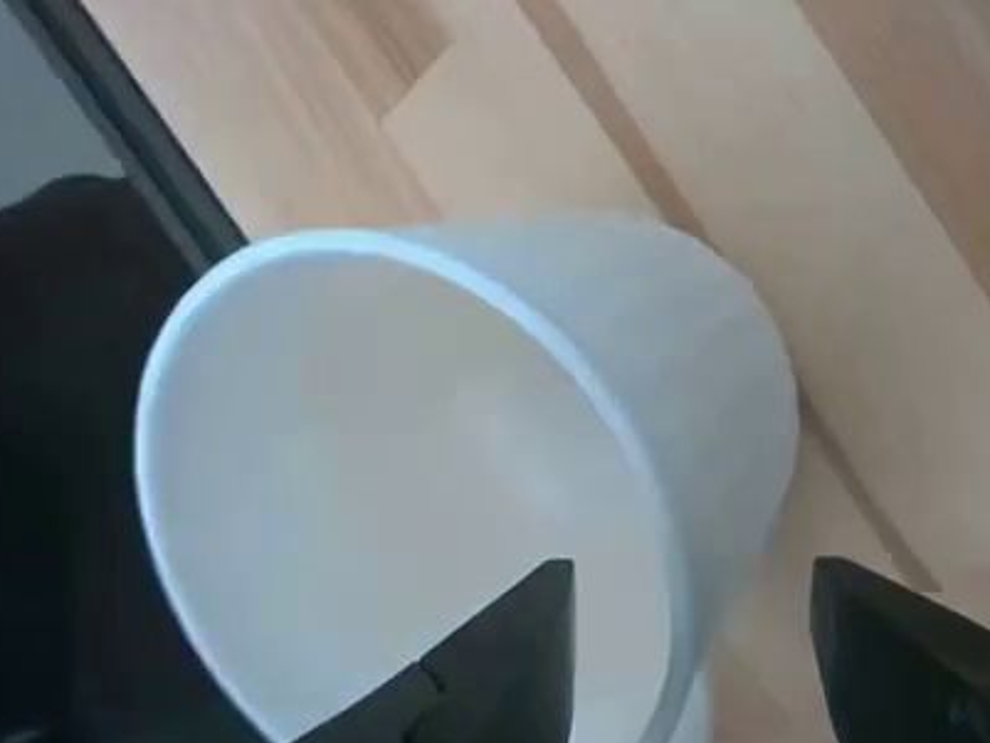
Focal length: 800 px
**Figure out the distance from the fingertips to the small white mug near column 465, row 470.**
about 6.6 cm

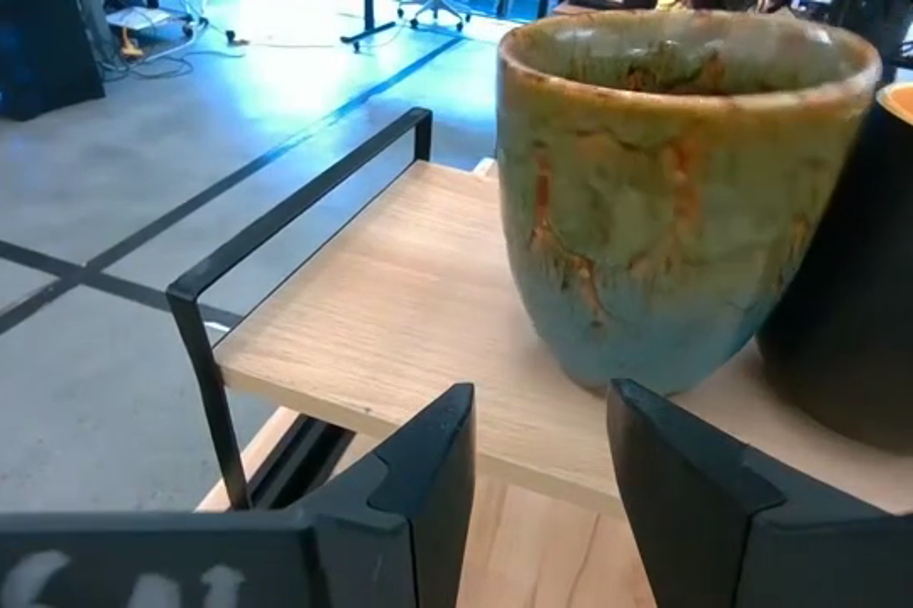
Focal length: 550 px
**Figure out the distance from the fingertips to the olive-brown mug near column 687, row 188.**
about 5.9 cm

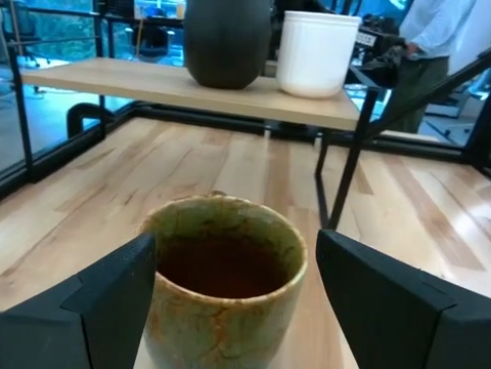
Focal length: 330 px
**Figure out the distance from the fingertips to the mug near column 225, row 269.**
about 14.4 cm

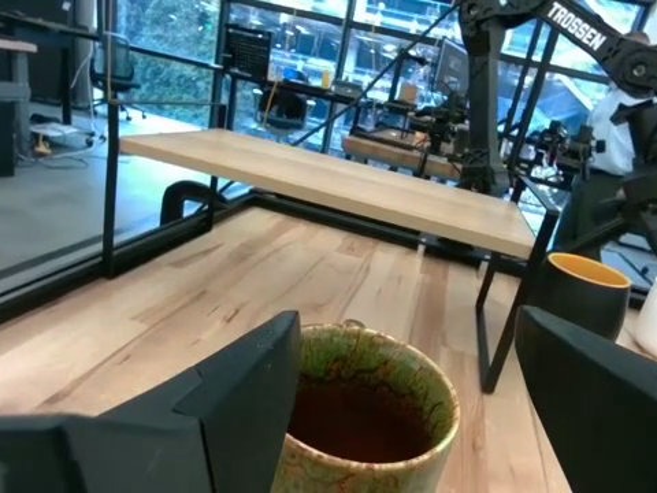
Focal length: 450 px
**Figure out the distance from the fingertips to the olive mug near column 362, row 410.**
about 16.1 cm

